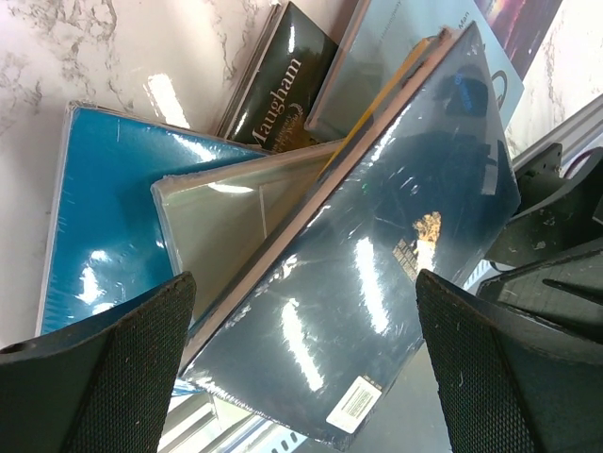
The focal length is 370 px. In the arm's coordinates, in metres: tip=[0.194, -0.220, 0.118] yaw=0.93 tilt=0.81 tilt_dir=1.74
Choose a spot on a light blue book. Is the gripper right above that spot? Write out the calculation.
Light blue book: pixel (383, 30)
Going straight down, the gripper lands at: (285, 263)
Gap right in the picture ≈ 0.117 m
Gap up in the picture ≈ 0.110 m
Picture right, in the arm's axes = (cos(yaw), sin(yaw)) = (cos(0.93), sin(0.93)) = (0.598, 0.802)
Picture up, in the arm's axes = (-sin(yaw), cos(yaw)) = (-0.802, 0.598)
Move = gap right × picture right + gap up × picture up = 0.117 × (0.598, 0.802) + 0.110 × (-0.802, 0.598) = (-0.018, 0.160) m
New position = tip + move = (0.194, -0.220) + (-0.018, 0.160) = (0.176, -0.060) m
Length of the move = √((-0.018)² + 0.160²) = 0.161 m
Lined up (within 0.02 m)? 0.161 ≥ 0.02, so no
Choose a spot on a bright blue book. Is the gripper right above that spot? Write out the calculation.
Bright blue book: pixel (107, 257)
Going straight down, the gripper lands at: (285, 263)
Gap right in the picture ≈ -0.061 m
Gap up in the picture ≈ 0.000 m
Picture right, in the arm's axes = (cos(yaw), sin(yaw)) = (cos(0.93), sin(0.93)) = (0.598, 0.802)
Picture up, in the arm's axes = (-sin(yaw), cos(yaw)) = (-0.802, 0.598)
Move = gap right × picture right + gap up × picture up = -0.061 × (0.598, 0.802) + 0.000 × (-0.802, 0.598) = (-0.036, -0.049) m
New position = tip + move = (0.194, -0.220) + (-0.036, -0.049) = (0.158, -0.269) m
Length of the move = √((-0.036)² + (-0.049)²) = 0.061 m
Lined up (within 0.02 m)? 0.061 ≥ 0.02, so no
